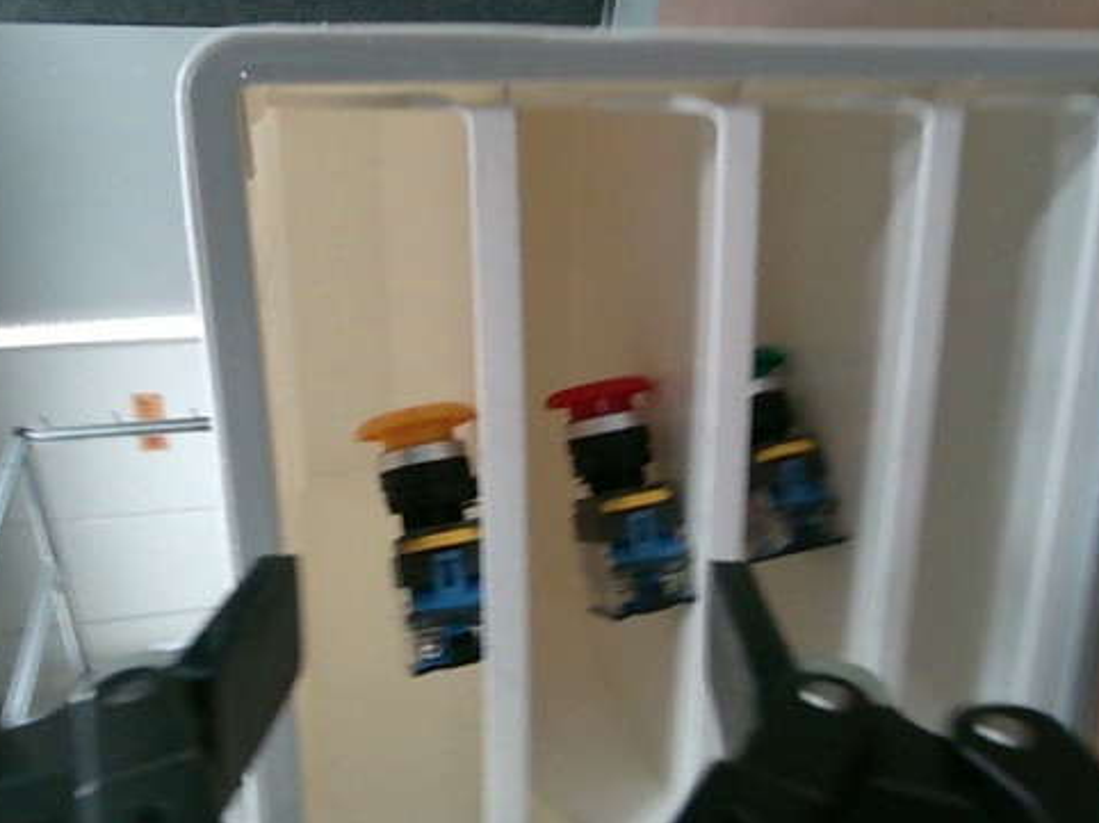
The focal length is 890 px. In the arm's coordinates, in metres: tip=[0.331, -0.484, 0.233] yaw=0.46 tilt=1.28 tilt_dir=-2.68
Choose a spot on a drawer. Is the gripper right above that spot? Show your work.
Drawer: pixel (498, 420)
Spot straight below the gripper: right of the image
Gap right in the image ≈ -0.069 m
Gap up in the image ≈ 0.022 m
Image right, in the arm's axes = (cos(yaw), sin(yaw)) = (cos(0.46), sin(0.46)) = (0.896, 0.444)
Image up, in the arm's axes = (-sin(yaw), cos(yaw)) = (-0.444, 0.896)
Move = gap right * image right + gap up * image up = -0.069 * (0.896, 0.444) + 0.022 * (-0.444, 0.896) = (-0.072, -0.011) m
Goal = tip + move = (0.331, -0.484) + (-0.072, -0.011) = (0.259, -0.495) m
Length of the move = sqrt((-0.072)^2 + (-0.011)^2) = 0.073 m
Lined up (within 0.02 m)? 0.073 >= 0.02, so no
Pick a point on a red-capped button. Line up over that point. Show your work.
Red-capped button: pixel (612, 498)
Spot straight below the gripper: right of the image
Gap right in the image ≈ -0.111 m
Gap up in the image ≈ -0.017 m
Image right, in the arm's axes = (cos(yaw), sin(yaw)) = (cos(0.46), sin(0.46)) = (0.896, 0.444)
Image up, in the arm's axes = (-sin(yaw), cos(yaw)) = (-0.444, 0.896)
Move = gap right * image right + gap up * image up = -0.111 * (0.896, 0.444) + (-0.017) * (-0.444, 0.896) = (-0.092, -0.065) m
Goal = tip + move = (0.331, -0.484) + (-0.092, -0.065) = (0.239, -0.549) m
Length of the move = sqrt((-0.092)^2 + (-0.065)^2) = 0.113 m
Already lined up (within 0.02 m)? 0.113 >= 0.02, so no
